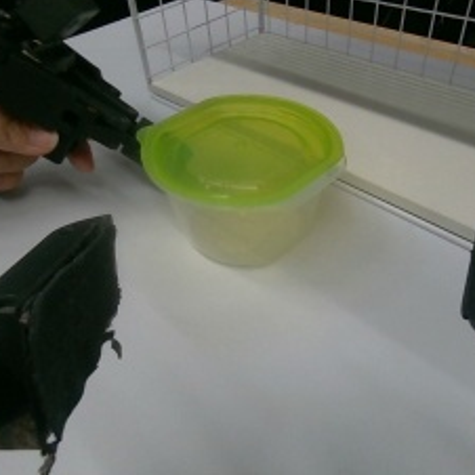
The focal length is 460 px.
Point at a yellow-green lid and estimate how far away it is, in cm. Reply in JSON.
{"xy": [244, 148], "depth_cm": 27.3}
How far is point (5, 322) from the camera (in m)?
0.063
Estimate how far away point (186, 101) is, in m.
0.394
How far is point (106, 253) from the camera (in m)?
0.089
